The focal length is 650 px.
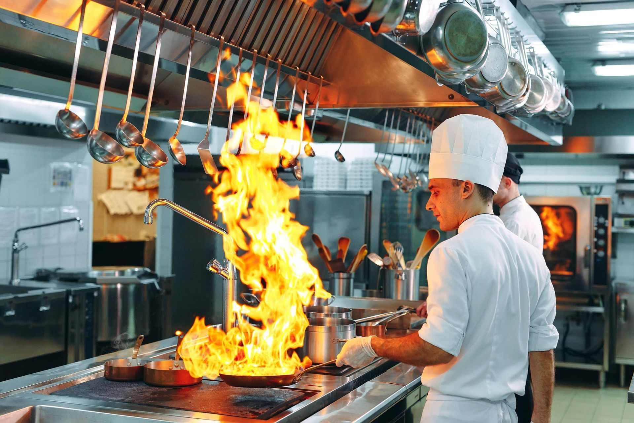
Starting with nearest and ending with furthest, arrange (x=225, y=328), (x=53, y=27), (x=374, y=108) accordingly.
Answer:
(x=53, y=27) → (x=225, y=328) → (x=374, y=108)

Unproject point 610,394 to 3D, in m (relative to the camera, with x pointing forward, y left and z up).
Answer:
(6.14, -2.76, -1.72)

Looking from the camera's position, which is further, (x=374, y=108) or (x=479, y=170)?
(x=374, y=108)

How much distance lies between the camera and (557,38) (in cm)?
476

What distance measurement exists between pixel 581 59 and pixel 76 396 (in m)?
4.96

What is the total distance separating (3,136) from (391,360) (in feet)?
14.2

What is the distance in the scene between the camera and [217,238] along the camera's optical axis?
214 inches

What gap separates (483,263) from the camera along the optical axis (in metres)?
1.79

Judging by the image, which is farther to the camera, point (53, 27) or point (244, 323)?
point (244, 323)

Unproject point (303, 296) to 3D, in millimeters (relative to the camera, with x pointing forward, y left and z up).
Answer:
(2629, 55, -343)

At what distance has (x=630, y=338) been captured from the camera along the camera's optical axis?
253 inches

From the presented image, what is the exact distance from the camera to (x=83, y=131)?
1621 millimetres

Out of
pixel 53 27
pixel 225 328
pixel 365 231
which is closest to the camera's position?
pixel 53 27

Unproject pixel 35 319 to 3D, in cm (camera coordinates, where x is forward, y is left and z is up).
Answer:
(408, 176, -67)

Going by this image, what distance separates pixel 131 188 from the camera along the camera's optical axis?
317 inches

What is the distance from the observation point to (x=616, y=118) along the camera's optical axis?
21.9 feet

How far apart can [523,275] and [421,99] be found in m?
1.05

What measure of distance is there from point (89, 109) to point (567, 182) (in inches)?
210

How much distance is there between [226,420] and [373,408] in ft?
1.44

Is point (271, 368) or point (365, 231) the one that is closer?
point (271, 368)

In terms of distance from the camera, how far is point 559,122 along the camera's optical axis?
14.2 feet

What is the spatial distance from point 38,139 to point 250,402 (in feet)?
15.5

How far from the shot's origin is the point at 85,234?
6215 millimetres
